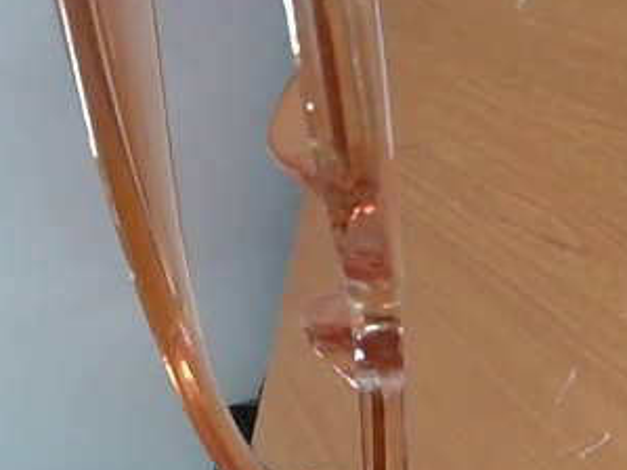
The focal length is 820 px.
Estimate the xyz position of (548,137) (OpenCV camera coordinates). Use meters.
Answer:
(0.106, -0.044, 0.366)

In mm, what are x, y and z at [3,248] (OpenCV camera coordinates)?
(-242, 12, 664)

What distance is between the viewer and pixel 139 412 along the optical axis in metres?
0.762

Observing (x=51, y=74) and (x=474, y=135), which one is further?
(x=51, y=74)

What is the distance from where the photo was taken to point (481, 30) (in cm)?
42.5

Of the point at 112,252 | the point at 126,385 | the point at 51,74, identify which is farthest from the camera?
the point at 126,385

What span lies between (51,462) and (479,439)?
48.6 cm

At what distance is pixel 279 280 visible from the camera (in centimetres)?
74.8

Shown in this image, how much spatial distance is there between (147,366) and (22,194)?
0.626 feet

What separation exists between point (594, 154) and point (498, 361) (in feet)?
0.368

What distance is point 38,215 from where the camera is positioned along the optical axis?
66.4 cm

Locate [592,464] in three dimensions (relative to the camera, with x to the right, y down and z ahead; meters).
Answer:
(0.114, 0.094, 0.323)

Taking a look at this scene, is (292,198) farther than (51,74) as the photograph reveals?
Yes

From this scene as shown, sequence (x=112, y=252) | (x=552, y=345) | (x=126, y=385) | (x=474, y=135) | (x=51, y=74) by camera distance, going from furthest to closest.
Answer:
1. (x=126, y=385)
2. (x=112, y=252)
3. (x=51, y=74)
4. (x=474, y=135)
5. (x=552, y=345)

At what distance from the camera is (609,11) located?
33.6cm

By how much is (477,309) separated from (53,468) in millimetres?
502

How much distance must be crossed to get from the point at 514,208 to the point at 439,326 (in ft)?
0.288

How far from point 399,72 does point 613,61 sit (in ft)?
0.634

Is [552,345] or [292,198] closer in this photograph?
[552,345]

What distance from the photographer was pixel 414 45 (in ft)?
1.620

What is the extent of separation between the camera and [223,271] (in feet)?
2.395

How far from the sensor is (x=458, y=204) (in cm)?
43.5

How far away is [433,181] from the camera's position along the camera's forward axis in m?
0.461
